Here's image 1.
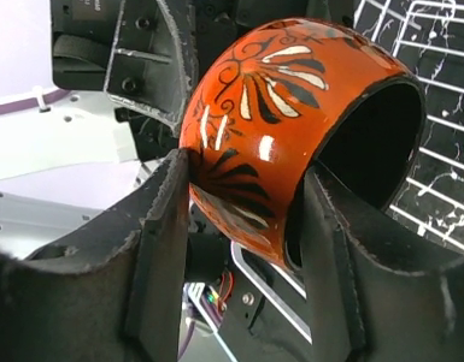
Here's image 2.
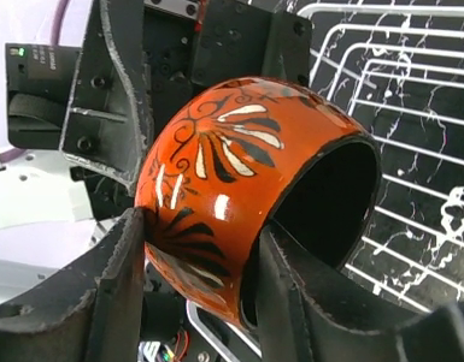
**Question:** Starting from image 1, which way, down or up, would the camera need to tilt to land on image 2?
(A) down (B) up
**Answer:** B

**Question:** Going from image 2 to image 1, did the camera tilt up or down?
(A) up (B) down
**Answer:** B

